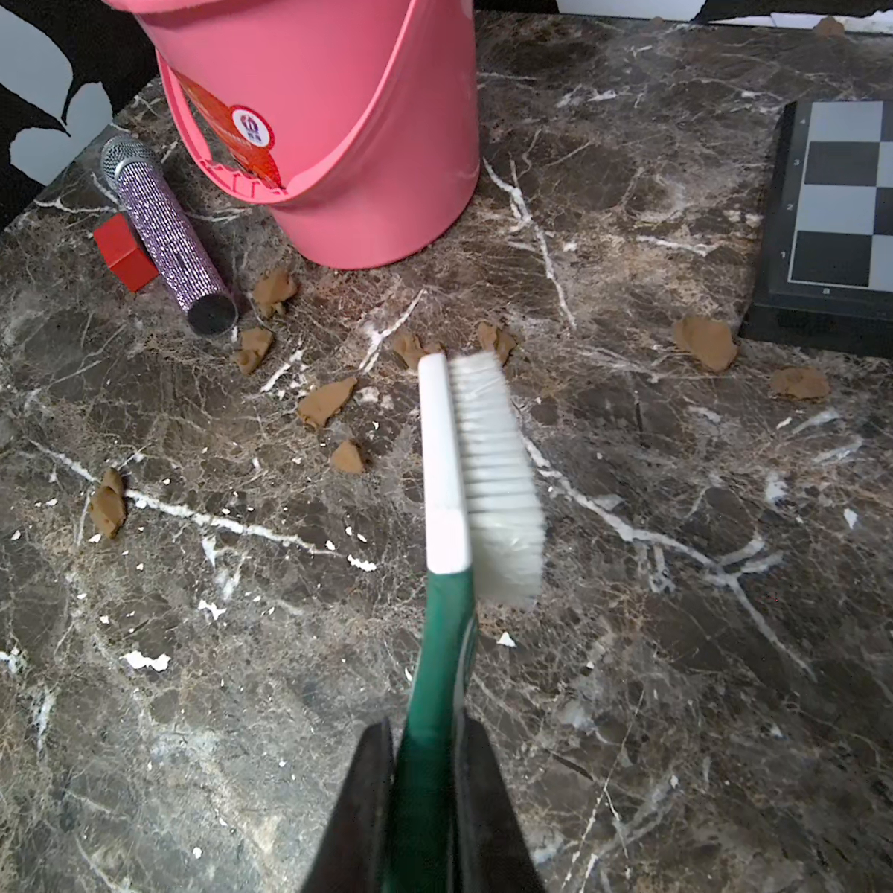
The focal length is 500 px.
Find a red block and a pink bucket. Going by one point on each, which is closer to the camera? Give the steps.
Red block: at (117, 243), depth ≈ 41.3 cm
Pink bucket: at (330, 88), depth ≈ 24.8 cm
Compare the depths: 24.8 < 41.3
Closer to the camera: pink bucket
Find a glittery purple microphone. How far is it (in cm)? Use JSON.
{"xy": [127, 162], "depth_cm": 42.9}
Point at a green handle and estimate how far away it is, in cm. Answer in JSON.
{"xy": [420, 826], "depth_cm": 7.5}
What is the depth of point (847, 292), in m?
0.24
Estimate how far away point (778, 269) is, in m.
0.25
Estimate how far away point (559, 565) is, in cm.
25.0
